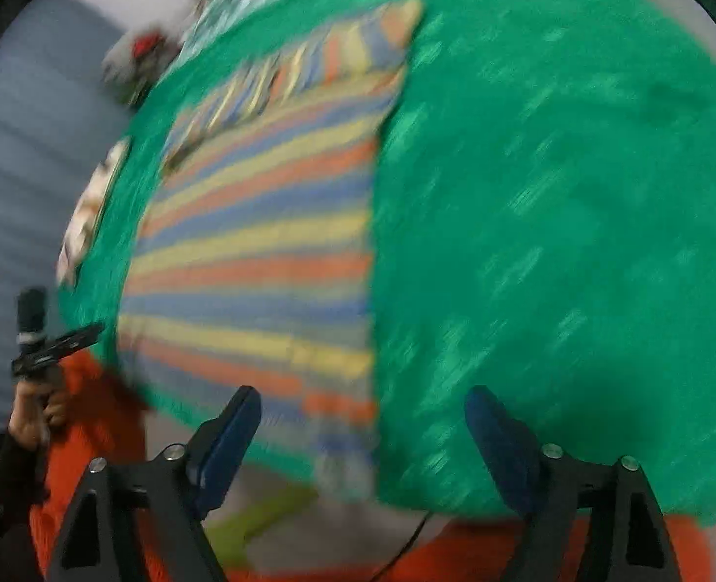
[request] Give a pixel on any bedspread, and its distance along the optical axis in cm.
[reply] (552, 216), 13 centimetres
